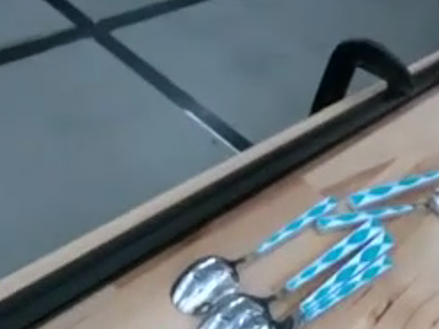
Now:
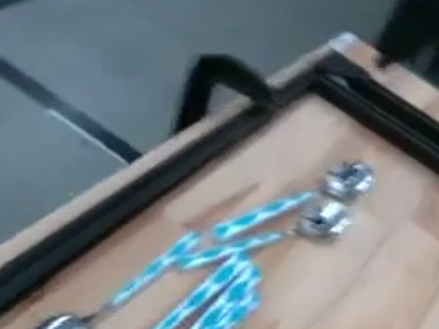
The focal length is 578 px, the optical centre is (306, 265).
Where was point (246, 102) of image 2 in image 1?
[382, 86]
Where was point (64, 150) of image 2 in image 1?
[196, 146]
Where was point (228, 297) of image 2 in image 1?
[361, 258]
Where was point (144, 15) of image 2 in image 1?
[275, 25]
